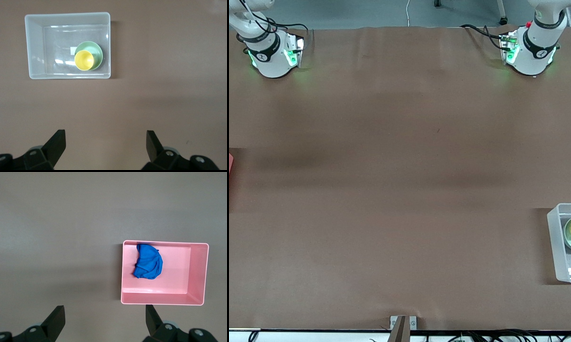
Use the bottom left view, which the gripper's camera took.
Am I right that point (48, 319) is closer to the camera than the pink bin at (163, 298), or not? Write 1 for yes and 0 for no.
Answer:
1
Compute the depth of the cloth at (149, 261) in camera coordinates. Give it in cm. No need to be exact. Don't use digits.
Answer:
fifty-seven centimetres
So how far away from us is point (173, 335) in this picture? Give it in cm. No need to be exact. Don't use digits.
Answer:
ten centimetres
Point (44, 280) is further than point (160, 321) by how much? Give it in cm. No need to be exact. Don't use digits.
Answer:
forty-nine centimetres
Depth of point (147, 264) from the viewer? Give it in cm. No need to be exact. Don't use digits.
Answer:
fifty-seven centimetres
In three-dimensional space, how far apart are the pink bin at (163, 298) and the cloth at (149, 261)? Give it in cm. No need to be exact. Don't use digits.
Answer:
seventeen centimetres
